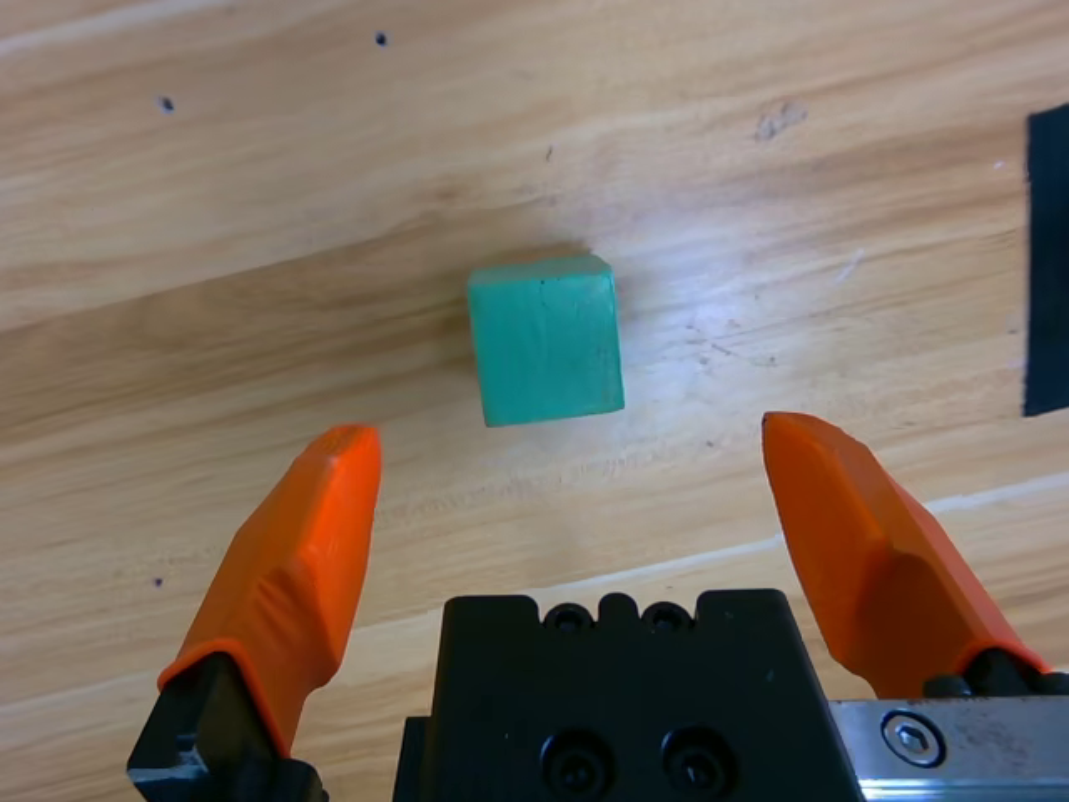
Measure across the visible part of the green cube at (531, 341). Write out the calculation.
True size ≈ 4.0 cm
Edge pixels: (475, 348), (619, 332)
Apparent size = sqrt((619 - 475)^2 + (348 - 332)^2) = 145 px
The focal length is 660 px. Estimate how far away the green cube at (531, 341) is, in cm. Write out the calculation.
Distance = focal length * true size / apparent size = 660 * 4.0 / 145 = 18.2 cm
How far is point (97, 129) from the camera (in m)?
0.197
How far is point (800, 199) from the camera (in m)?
0.209
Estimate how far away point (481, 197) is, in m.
0.207
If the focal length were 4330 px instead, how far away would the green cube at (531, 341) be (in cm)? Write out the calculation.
Distance = focal length * true size / apparent size = 4330 * 4.0 / 145 = 119.4 cm
